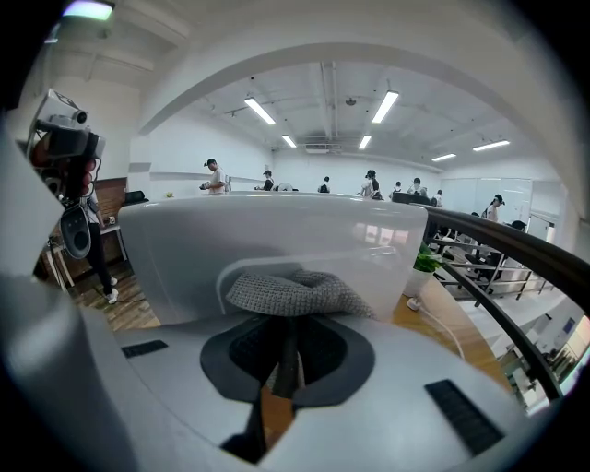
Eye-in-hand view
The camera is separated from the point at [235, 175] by 4.04 m.
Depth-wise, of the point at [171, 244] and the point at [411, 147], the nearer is the point at [171, 244].
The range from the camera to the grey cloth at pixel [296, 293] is 0.08 m.
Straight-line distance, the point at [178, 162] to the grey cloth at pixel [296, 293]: 3.60 m.
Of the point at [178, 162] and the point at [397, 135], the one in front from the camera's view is the point at [178, 162].
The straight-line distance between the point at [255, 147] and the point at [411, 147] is 6.08 m.
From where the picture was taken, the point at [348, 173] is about 5.16 m away.
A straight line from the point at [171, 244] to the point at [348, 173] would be 6.07 m long.
